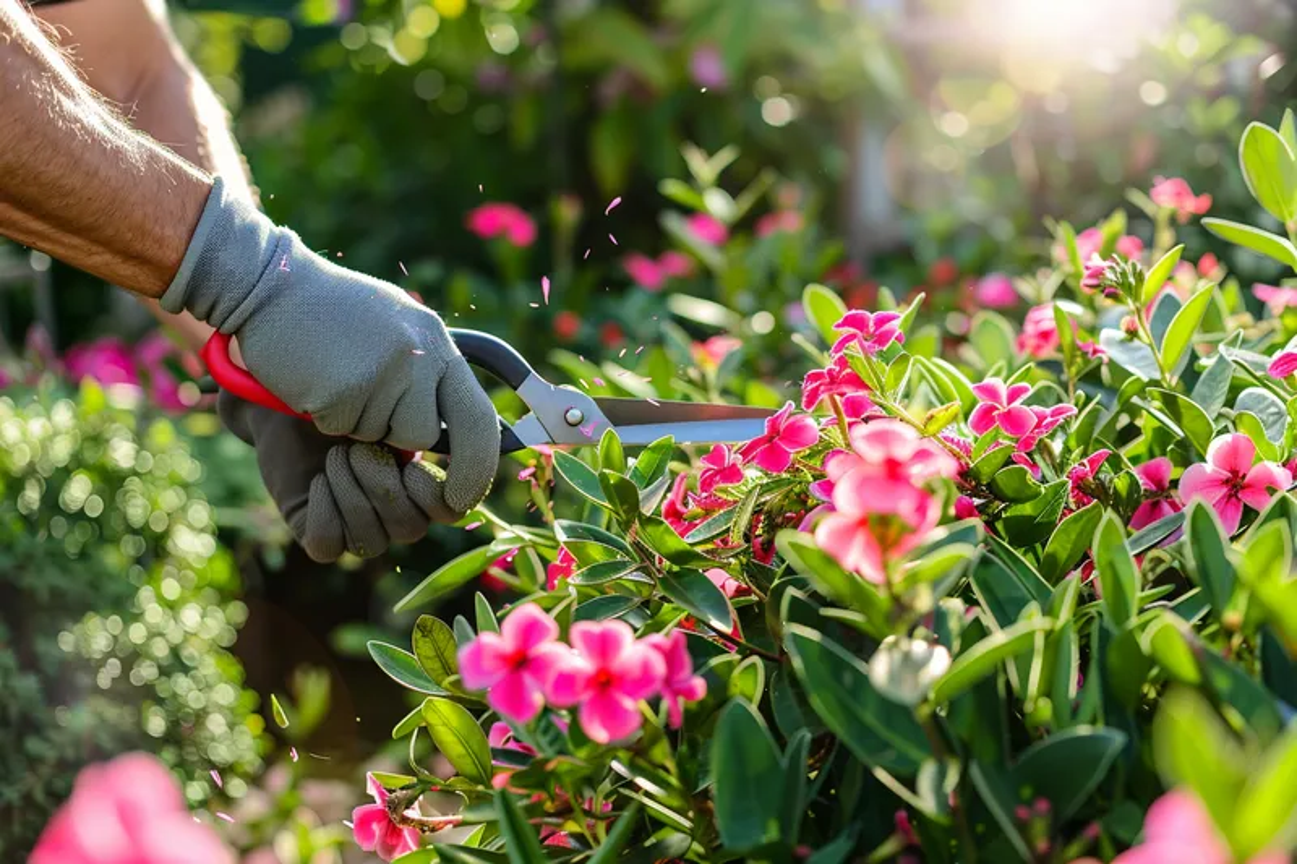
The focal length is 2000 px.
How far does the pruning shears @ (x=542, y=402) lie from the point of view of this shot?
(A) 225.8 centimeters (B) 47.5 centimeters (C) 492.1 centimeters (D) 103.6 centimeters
D
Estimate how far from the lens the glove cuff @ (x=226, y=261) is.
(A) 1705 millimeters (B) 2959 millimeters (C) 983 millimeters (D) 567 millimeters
C
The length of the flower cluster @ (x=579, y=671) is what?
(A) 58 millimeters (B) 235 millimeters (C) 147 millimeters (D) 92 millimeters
D
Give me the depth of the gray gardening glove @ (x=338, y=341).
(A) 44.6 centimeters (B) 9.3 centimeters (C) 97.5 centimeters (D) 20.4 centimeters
C
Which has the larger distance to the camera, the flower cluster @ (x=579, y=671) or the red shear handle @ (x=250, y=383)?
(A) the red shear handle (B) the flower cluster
A
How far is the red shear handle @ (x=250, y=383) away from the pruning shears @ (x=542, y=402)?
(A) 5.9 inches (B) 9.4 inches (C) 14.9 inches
A
